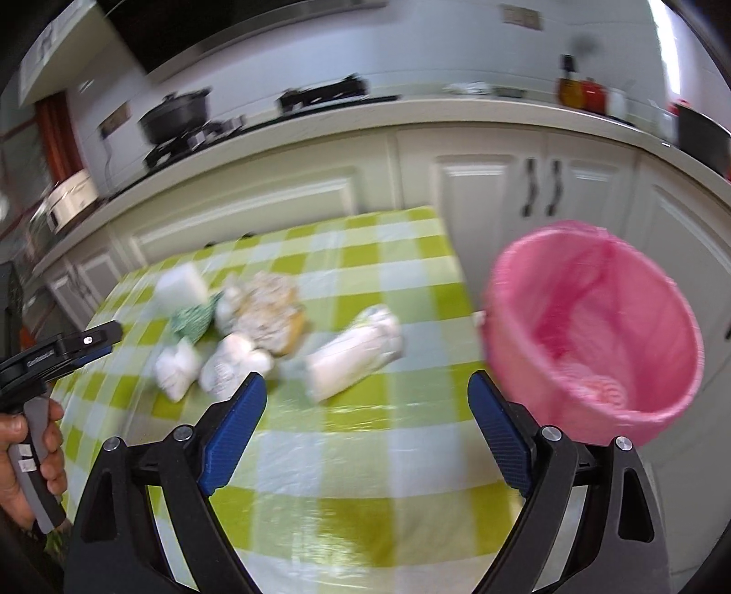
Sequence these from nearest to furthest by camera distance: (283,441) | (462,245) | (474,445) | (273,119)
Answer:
1. (474,445)
2. (283,441)
3. (273,119)
4. (462,245)

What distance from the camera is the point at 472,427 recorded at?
7.84 inches

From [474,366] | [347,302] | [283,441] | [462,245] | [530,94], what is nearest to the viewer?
[283,441]

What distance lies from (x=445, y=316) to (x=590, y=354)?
0.23 meters

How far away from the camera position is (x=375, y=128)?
1.309 ft

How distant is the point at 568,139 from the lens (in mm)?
373

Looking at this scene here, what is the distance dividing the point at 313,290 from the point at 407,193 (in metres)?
0.26

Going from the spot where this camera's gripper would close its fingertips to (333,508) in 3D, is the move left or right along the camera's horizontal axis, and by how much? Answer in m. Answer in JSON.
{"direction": "left", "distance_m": 0.026}

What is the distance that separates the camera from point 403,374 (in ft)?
0.81

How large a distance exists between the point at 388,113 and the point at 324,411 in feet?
1.35

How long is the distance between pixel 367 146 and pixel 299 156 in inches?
4.63

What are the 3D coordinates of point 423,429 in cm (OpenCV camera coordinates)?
(4.5, 10.2, 20.6)

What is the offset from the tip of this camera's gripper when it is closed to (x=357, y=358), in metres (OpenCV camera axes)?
(-0.009, 0.010, 0.103)

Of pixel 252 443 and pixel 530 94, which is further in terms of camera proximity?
pixel 530 94

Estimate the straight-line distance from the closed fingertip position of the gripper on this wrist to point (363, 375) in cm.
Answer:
12.2

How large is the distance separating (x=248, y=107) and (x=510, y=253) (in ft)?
3.41

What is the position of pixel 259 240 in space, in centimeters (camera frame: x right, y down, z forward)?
(-20.4, -11.8, 50.1)

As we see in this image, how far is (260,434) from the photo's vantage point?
0.22m

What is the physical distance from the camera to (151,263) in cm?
57.7

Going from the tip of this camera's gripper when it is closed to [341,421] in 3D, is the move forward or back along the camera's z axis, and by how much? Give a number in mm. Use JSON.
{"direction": "forward", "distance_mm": 93}

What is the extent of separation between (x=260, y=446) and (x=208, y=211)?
1.603 feet

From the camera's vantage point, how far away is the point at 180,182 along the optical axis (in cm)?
43.6

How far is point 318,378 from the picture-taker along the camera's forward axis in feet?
0.69

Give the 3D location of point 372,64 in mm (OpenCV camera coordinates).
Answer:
(18, -807, 703)

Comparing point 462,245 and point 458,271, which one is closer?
point 458,271

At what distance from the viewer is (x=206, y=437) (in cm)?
6.9

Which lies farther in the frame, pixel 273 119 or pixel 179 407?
pixel 273 119
